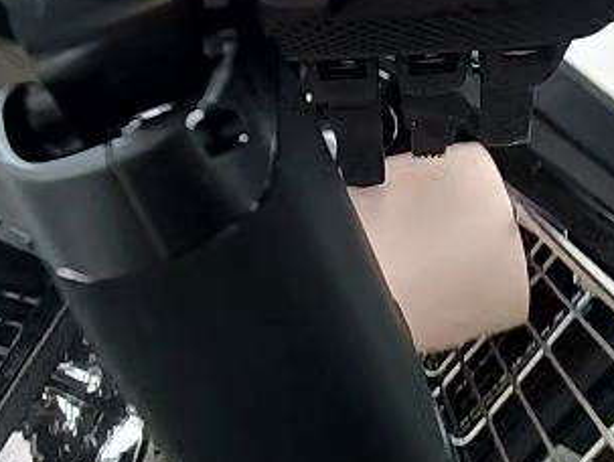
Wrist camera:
**Give me the depth of the surface at (329, 39).**
Roughly 2.9 in.

**What depth does the camera see the surface at (339, 260) at?**
Roughly 2.8 in.

**Quick one: depth of the surface at (325, 29)?**
Roughly 2.8 in.

